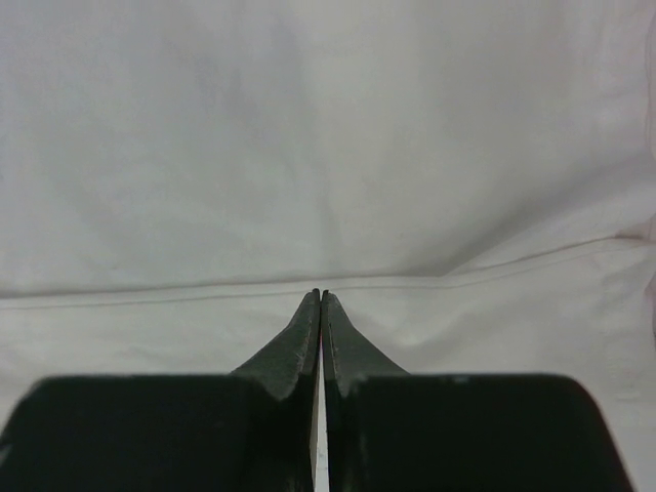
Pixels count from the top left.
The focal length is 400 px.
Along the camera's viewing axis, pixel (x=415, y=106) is 19 cm out.
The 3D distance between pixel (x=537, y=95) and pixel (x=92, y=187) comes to 22 cm.
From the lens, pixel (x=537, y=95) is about 19 cm away.
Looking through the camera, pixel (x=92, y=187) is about 19 cm away.
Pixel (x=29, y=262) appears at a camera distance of 20 cm.
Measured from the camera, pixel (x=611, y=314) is 20 cm away.
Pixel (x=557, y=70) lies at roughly 19 cm from the camera.
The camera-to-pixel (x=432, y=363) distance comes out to 21 cm.
